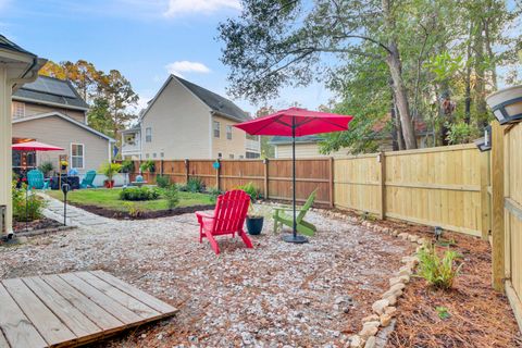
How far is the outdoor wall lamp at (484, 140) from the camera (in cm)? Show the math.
Edges: (487, 125), (487, 151)
Actual span ≈ 29.2 cm
Apparent span = 151 - 125 = 26 px
Focal length ≈ 290 px
Distance = focal length × actual span / apparent span = 290 × 29.2 / 26 = 325.7 cm
